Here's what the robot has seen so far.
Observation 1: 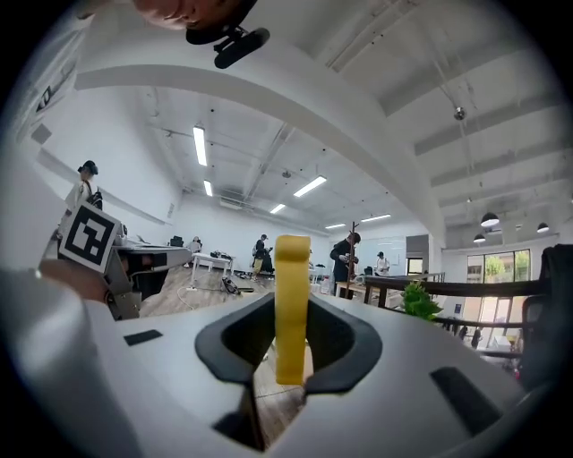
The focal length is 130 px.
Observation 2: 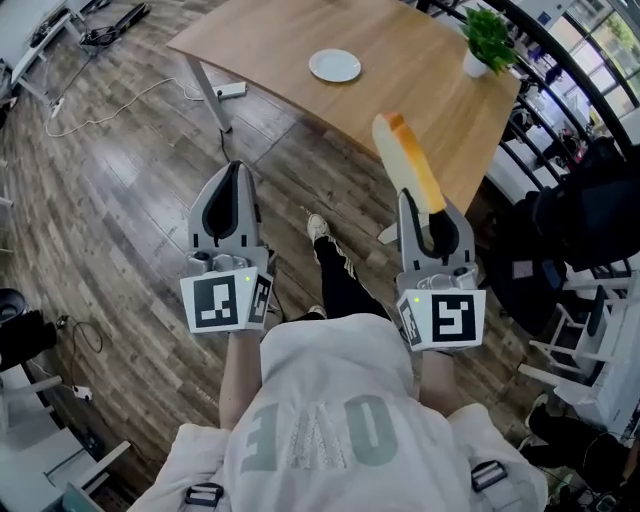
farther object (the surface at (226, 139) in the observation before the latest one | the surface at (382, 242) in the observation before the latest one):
surface at (382, 242) in the observation before the latest one
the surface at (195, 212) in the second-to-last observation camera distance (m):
5.55
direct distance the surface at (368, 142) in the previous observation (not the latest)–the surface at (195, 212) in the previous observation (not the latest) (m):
6.78
